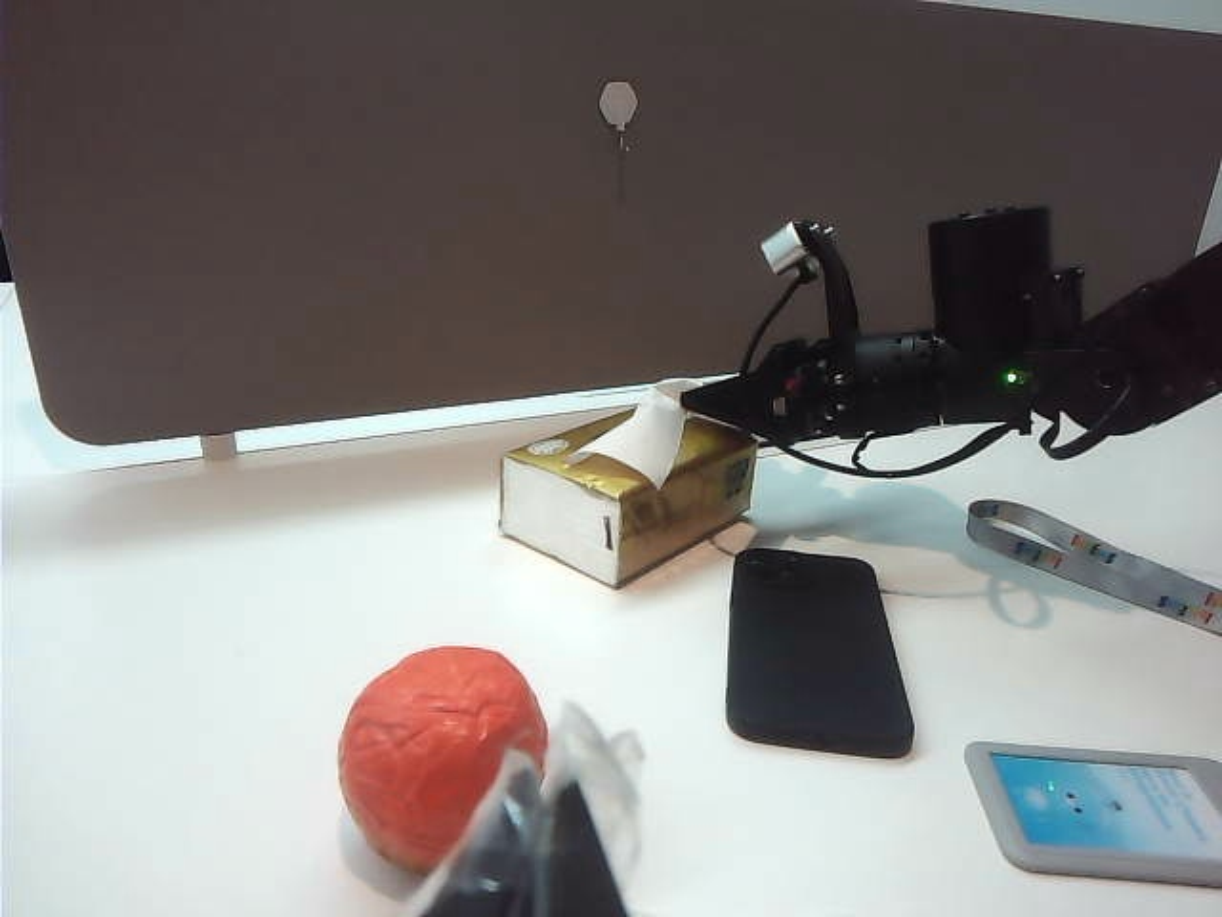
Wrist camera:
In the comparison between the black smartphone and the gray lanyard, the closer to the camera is the black smartphone.
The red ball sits 28.0cm from the camera.
